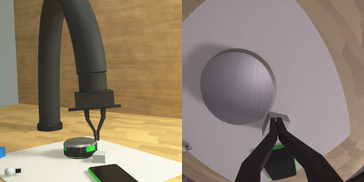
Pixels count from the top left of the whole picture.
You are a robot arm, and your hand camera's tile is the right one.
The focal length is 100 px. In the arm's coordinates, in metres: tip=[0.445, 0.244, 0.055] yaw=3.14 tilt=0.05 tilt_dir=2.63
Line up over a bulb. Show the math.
Bulb: at (185, 147)
Going straight down, the gripper lands at: (271, 105)
Error right in the picture ≈ -0.182 m
Error up in the picture ≈ -0.092 m
Picture right, in the arm's axes = (cos(yaw), sin(yaw)) = (cos(3.14), sin(3.14)) = (-1.000, 0.002)
Picture up, in the arm's axes = (-sin(yaw), cos(yaw)) = (-0.002, -1.000)
Move = error right × picture right + error up × picture up = -0.182 × (-1.000, 0.002) + (-0.092) × (-0.002, -1.000) = (0.182, 0.092) m
Target = tip + move = (0.445, 0.244) + (0.182, 0.092) = (0.627, 0.336) m
Length of the move = √(0.182² + 0.092²) = 0.204 m
Already lined up (within 0.02 m)? 0.204 ≥ 0.02, so no
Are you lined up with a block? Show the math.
Block: at (267, 122)
Going straight down, the gripper lands at: (271, 105)
Error right in the picture ≈ -0.006 m
Error up in the picture ≈ -0.016 m
Picture right, in the arm's axes = (cos(yaw), sin(yaw)) = (cos(3.14), sin(3.14)) = (-1.000, 0.002)
Picture up, in the arm's axes = (-sin(yaw), cos(yaw)) = (-0.002, -1.000)
Move = error right × picture right + error up × picture up = -0.006 × (-1.000, 0.002) + (-0.016) × (-0.002, -1.000) = (0.006, 0.016) m
Target = tip + move = (0.445, 0.244) + (0.006, 0.016) = (0.451, 0.260) m
Length of the move = √(0.006² + 0.016²) = 0.017 m
Lined up (within 0.02 m)? 0.017 < 0.02, so yes
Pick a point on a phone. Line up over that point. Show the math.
Phone: at (280, 164)
Going straight down, the gripper lands at: (271, 105)
Error right in the picture ≈ 0.020 m
Error up in the picture ≈ -0.135 m
Picture right, in the arm's axes = (cos(yaw), sin(yaw)) = (cos(3.14), sin(3.14)) = (-1.000, 0.002)
Picture up, in the arm's axes = (-sin(yaw), cos(yaw)) = (-0.002, -1.000)
Move = error right × picture right + error up × picture up = 0.020 × (-1.000, 0.002) + (-0.135) × (-0.002, -1.000) = (-0.020, 0.135) m
Target = tip + move = (0.445, 0.244) + (-0.020, 0.135) = (0.425, 0.379) m
Length of the move = √((-0.020)² + 0.135²) = 0.136 m
Already lined up (within 0.02 m)? 0.136 ≥ 0.02, so no
